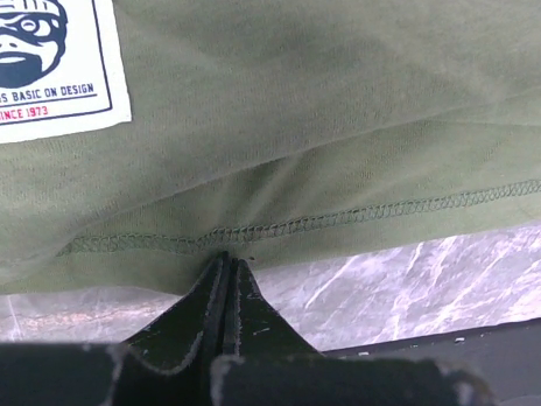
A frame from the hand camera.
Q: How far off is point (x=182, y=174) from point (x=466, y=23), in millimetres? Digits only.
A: 87
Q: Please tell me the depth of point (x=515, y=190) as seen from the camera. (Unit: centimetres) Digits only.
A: 17.3
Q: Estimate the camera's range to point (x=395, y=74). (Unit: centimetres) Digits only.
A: 12.4
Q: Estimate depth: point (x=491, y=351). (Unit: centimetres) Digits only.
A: 23.8
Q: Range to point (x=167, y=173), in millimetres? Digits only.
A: 121
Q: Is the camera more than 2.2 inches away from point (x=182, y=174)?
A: Yes.
